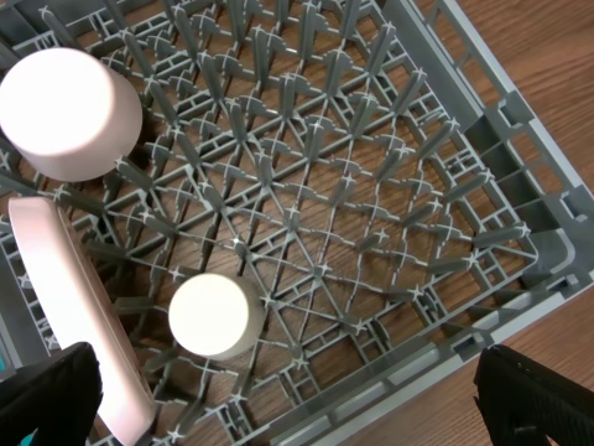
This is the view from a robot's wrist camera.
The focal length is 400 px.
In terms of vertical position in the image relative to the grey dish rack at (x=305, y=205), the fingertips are further down.
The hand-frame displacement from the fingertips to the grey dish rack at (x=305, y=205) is 14 millimetres right, 84 millimetres down and 309 millimetres forward.
